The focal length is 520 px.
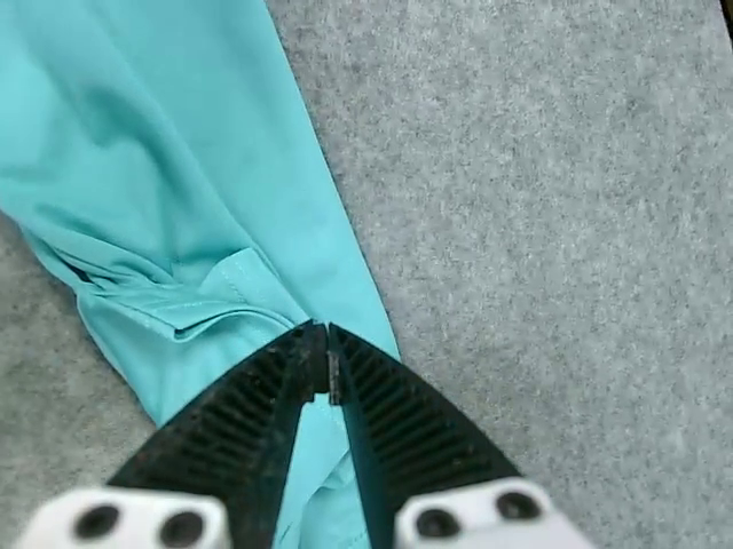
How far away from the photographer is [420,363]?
0.837ft

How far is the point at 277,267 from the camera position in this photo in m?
0.234

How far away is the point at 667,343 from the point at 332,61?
23.6 centimetres

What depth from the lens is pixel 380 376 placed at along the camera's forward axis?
11.2 centimetres

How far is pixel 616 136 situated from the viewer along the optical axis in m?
0.273

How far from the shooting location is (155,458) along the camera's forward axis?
3.44 inches

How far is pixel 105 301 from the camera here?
20.1 cm

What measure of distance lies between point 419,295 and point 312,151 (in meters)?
0.085

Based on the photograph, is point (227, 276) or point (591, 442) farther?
point (591, 442)

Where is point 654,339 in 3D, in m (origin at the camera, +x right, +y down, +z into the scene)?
(0.163, 0.039, 0.290)

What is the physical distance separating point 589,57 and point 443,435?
0.794 ft

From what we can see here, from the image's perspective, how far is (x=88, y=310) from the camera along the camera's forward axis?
0.666 feet

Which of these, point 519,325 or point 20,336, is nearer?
point 20,336

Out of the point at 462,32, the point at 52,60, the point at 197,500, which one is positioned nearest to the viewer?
the point at 197,500

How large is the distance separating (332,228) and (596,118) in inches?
5.90

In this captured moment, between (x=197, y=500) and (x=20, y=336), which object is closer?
(x=197, y=500)

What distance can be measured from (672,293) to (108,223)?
288mm

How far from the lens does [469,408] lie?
264 millimetres

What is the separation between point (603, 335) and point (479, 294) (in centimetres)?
7.8

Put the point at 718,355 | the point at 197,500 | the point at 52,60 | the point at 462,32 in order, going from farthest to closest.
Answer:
the point at 718,355 → the point at 462,32 → the point at 52,60 → the point at 197,500

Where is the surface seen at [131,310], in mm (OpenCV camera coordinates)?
(-88, 16, 201)

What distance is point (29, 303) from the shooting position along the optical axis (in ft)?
0.688

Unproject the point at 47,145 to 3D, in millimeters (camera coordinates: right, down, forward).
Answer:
(-120, -47, 200)
